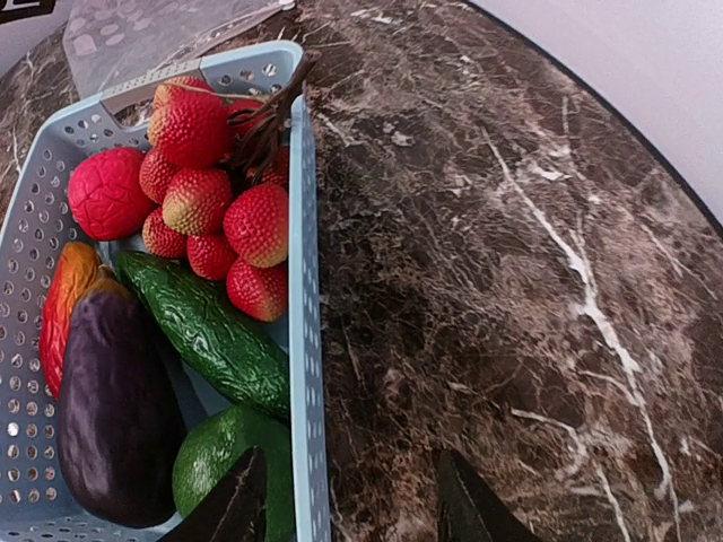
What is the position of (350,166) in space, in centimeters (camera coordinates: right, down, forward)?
(0.0, -7.2, 26.0)

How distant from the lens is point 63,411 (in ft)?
0.49

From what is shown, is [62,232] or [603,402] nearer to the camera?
[603,402]

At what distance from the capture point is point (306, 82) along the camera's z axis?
0.30 m

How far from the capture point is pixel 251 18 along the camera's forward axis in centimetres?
34.6

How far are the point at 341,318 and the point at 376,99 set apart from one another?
0.17 meters

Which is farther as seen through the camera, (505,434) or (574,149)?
(574,149)

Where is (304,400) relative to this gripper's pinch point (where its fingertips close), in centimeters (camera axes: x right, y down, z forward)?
(-1.7, -0.7, 3.6)

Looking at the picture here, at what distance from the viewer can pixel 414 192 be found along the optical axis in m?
0.25

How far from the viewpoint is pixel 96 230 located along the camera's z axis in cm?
22.6

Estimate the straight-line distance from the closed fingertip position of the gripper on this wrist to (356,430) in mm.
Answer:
112

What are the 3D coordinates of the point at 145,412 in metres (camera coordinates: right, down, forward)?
(-0.100, 0.068, 0.161)

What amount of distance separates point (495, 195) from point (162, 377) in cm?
22.9

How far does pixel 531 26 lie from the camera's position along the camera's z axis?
0.977 ft

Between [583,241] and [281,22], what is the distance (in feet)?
1.13

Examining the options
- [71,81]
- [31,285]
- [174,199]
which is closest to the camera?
[174,199]

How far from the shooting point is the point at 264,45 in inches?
7.77

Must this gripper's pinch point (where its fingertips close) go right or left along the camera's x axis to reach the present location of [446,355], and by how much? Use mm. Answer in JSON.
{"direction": "right", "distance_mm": 53}

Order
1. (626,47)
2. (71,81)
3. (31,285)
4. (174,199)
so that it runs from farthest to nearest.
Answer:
(71,81) → (626,47) → (31,285) → (174,199)

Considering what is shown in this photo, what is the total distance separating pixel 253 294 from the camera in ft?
0.63

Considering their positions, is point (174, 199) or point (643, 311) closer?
point (174, 199)

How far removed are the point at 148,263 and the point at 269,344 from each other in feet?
0.31

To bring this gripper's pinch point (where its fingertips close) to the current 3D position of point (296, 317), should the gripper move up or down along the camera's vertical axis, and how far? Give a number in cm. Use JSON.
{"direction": "up", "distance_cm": 3.5}

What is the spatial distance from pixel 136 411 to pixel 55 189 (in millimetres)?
188

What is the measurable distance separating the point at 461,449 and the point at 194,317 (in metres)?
0.16

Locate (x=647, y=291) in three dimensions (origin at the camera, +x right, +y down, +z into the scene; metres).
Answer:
(0.195, 0.013, 0.203)

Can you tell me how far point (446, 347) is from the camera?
0.21 metres
